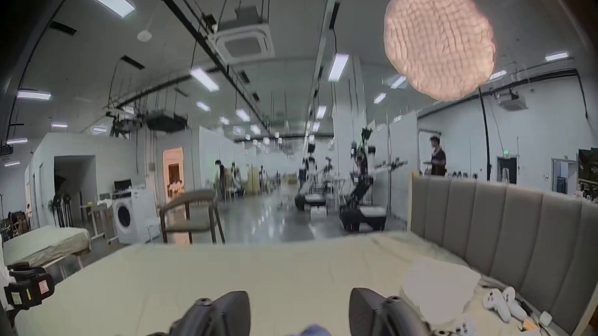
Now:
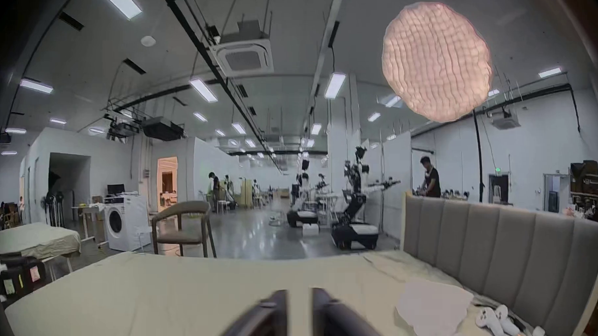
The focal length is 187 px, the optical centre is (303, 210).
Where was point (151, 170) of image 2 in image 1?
[156, 163]
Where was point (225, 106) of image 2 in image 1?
[227, 93]
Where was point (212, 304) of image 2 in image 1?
[220, 287]
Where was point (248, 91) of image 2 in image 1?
[250, 77]
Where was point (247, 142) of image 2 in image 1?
[253, 129]
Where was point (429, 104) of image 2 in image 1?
[434, 82]
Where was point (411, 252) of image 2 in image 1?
[418, 232]
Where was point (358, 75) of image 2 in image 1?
[362, 56]
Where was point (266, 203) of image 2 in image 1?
[273, 189]
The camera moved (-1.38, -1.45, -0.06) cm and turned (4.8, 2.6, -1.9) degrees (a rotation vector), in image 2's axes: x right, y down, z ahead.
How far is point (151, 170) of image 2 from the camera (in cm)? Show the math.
Same point in image 1: (156, 163)
Lens distortion: too large to triangulate
Depth by eye ≈ 616.7 cm
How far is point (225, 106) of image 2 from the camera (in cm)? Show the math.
Same point in image 1: (227, 93)
Lens distortion: too large to triangulate
Depth by eye ≈ 638.3 cm
